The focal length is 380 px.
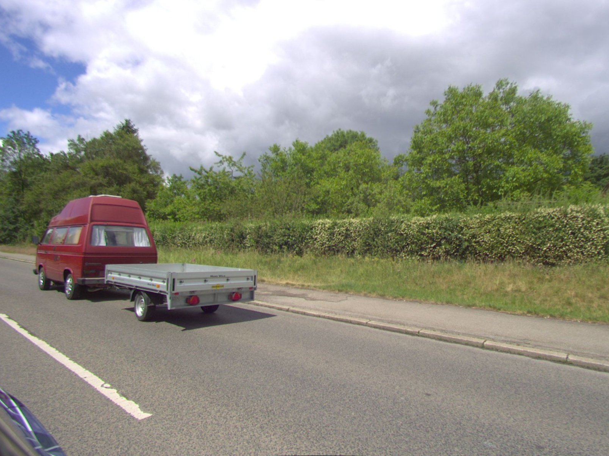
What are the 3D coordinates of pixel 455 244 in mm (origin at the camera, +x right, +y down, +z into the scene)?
(4724, 507, 11654)

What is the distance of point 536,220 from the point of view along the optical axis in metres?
10.3

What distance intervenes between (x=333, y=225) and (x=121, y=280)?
335 inches

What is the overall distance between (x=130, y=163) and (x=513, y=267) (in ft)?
115

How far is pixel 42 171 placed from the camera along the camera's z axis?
2170 inches

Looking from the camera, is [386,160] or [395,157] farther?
[386,160]

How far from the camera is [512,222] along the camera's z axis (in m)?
10.7

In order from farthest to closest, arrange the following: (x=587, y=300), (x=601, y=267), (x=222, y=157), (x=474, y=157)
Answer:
(x=222, y=157) > (x=474, y=157) > (x=601, y=267) > (x=587, y=300)

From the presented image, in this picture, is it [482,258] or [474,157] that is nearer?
[482,258]

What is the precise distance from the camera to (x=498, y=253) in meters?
10.9

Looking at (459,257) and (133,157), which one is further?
(133,157)

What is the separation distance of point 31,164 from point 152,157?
26308 millimetres

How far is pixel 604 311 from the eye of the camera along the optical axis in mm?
7671

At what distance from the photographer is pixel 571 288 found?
891 centimetres

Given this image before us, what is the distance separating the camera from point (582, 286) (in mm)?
8787

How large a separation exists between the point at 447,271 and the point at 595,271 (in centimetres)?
360

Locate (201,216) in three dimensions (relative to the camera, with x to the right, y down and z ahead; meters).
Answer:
(-6.47, -0.75, 24.36)

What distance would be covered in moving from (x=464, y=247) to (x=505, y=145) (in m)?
7.03

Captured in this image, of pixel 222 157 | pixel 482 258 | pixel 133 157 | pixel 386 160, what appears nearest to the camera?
pixel 482 258

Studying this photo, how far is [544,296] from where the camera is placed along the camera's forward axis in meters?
8.94

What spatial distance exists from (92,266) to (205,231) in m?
13.0

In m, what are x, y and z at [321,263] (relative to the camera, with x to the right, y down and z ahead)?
(0.65, 1.35, 14.61)

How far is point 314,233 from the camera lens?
1554cm
